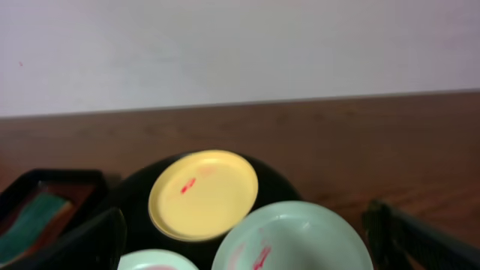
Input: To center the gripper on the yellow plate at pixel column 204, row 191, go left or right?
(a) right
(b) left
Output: (b)
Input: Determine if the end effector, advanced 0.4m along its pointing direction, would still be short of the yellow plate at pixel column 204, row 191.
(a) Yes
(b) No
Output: (b)
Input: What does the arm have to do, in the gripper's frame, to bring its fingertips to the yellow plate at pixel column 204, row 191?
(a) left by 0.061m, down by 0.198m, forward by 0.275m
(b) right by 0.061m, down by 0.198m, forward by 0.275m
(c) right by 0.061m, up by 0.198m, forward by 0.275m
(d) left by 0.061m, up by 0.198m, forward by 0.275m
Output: (a)
